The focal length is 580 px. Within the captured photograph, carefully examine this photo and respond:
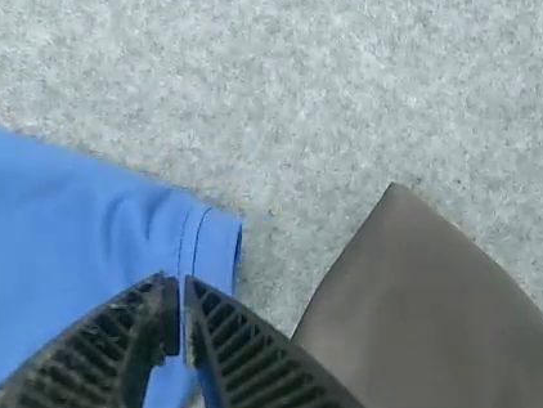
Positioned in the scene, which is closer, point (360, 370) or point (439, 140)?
point (360, 370)

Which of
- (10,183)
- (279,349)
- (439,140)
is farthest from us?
(439,140)

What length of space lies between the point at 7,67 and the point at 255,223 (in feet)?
0.438

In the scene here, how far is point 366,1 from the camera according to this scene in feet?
0.959

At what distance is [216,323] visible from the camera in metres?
0.121

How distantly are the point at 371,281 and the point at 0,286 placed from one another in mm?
165

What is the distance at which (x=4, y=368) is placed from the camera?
25.3 cm

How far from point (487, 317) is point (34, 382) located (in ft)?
0.732

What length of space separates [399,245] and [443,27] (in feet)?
0.384

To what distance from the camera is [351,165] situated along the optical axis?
0.293 metres

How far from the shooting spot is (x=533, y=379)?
277 millimetres

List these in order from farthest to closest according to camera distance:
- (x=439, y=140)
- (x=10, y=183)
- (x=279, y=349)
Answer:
(x=439, y=140)
(x=10, y=183)
(x=279, y=349)

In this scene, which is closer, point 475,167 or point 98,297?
point 98,297

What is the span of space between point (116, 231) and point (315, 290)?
95 mm

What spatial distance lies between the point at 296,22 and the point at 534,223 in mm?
161

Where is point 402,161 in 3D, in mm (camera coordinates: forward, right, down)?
(300, 65, -21)

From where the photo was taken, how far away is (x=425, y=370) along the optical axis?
0.264m

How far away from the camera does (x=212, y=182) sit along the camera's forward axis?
0.276 m

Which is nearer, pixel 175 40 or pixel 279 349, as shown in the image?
pixel 279 349

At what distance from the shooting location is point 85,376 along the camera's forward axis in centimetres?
9.7

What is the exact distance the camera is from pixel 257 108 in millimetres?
281

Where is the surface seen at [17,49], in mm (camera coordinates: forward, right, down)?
(253, -113, -69)

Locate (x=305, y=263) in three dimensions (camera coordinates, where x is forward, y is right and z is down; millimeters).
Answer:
(289, 17, 29)
